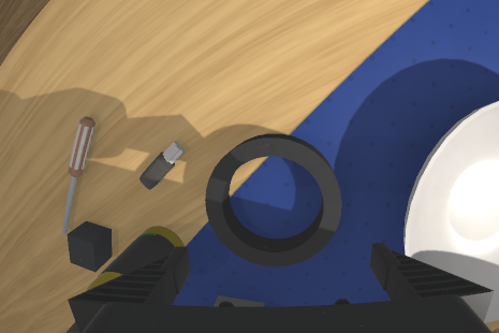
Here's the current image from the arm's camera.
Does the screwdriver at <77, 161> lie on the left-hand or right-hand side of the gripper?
left
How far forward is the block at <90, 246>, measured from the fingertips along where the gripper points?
9.7 cm
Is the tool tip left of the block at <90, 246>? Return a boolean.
false
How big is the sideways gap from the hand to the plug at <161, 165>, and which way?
9.4 cm left
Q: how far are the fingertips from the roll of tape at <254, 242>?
10.7 cm
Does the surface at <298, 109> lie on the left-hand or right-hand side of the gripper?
right
